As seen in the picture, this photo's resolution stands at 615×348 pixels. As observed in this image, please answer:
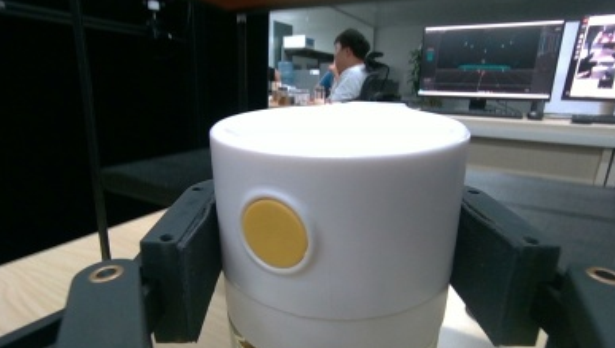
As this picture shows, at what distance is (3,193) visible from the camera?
0.963 m

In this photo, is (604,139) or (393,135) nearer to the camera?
(393,135)

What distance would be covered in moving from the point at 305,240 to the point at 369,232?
0.039 feet

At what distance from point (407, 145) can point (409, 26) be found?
5574 millimetres

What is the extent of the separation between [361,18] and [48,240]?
5.142 m

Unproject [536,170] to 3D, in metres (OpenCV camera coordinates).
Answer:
(0.768, -0.011, 1.175)

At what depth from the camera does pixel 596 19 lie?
1.592 metres

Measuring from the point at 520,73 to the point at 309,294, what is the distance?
218.3 centimetres

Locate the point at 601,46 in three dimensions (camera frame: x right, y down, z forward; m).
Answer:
(1.309, -0.567, 1.574)

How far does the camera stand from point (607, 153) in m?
1.068

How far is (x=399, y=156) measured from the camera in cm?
6.2

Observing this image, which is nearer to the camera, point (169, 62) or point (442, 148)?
point (442, 148)

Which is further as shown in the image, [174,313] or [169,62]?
[169,62]

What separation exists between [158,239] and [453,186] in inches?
2.42

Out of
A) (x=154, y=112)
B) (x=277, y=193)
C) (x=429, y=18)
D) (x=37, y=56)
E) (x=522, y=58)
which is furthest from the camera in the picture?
(x=429, y=18)

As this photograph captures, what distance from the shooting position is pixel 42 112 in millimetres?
1015

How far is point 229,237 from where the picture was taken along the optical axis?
0.075 meters

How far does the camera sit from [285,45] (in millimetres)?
4663

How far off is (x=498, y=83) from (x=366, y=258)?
215.4cm

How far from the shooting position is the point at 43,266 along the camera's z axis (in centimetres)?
39.9

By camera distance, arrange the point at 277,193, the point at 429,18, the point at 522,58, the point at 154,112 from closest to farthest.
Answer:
the point at 277,193
the point at 154,112
the point at 522,58
the point at 429,18

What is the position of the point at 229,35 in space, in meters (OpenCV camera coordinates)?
(-0.313, -0.556, 1.387)

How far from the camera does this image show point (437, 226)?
0.071 metres
